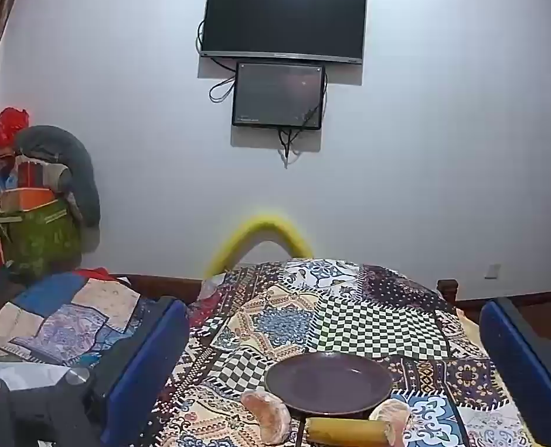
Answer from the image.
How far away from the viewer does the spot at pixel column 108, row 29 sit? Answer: 148.7 cm
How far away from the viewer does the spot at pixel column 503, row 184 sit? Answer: 161.1 cm
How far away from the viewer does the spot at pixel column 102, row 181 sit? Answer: 167.0 cm
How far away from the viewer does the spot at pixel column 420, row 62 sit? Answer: 147.6 cm
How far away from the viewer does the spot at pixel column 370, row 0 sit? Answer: 141.1 cm
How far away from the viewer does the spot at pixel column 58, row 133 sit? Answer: 147.9 cm
